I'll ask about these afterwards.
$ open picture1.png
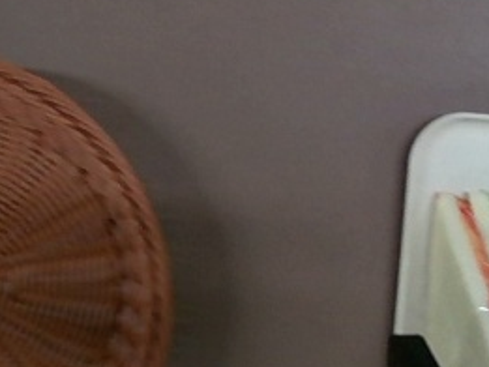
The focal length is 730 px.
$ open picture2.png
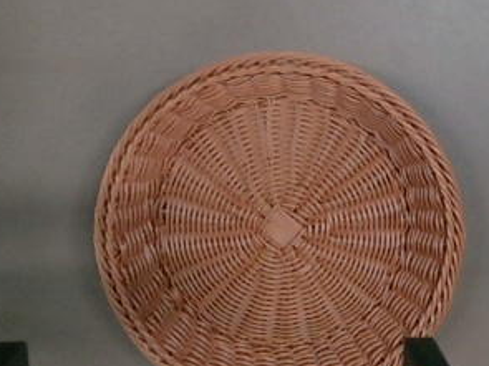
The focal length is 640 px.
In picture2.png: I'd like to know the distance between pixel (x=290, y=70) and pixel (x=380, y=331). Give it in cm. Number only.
23.3

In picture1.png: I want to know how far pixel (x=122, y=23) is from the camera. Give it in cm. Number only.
46.7

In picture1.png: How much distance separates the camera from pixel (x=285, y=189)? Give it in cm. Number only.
47.3

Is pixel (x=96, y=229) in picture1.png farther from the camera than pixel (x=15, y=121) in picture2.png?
nope

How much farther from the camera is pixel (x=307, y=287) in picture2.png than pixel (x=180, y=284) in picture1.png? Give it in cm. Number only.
7.4

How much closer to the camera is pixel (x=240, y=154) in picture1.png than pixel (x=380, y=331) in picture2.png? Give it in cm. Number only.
7.3

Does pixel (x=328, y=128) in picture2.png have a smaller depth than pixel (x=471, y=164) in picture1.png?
nope

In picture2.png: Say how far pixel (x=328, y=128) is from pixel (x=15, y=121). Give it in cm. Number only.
27.1

